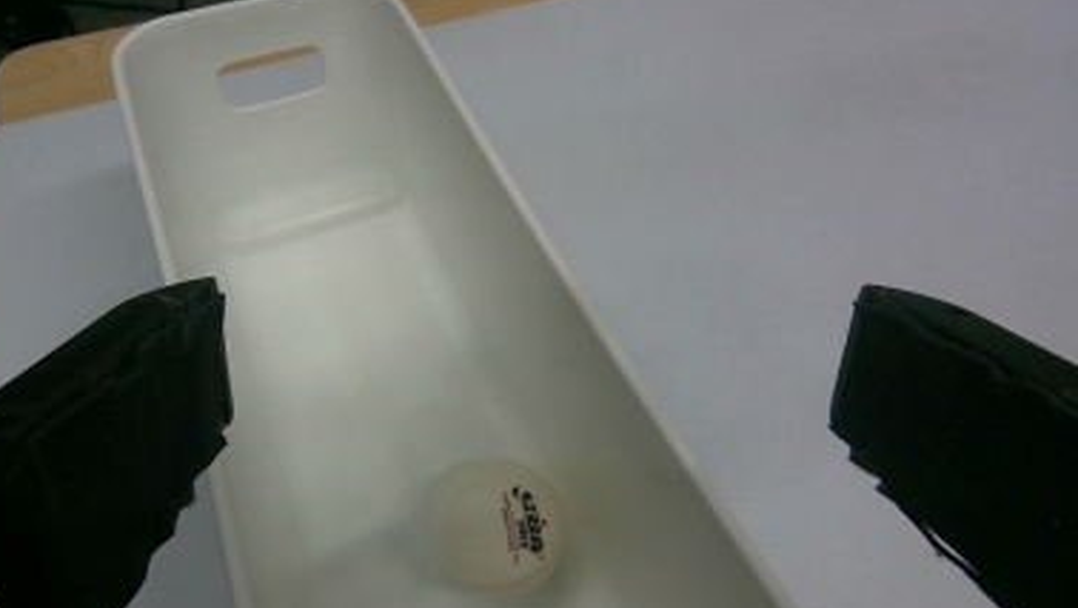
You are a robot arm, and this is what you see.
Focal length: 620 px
Measure how far the long white bin at pixel column 420, row 352 and the small white ball at pixel column 497, row 500 are from each other. Give it in millimetres. roughly 65 mm
Planning a pinch grasp on the small white ball at pixel column 497, row 500: how wide is it, in millimetres? roughly 42 mm
What's farther from the viewpoint: the long white bin at pixel column 420, row 352 or the small white ball at pixel column 497, row 500? the long white bin
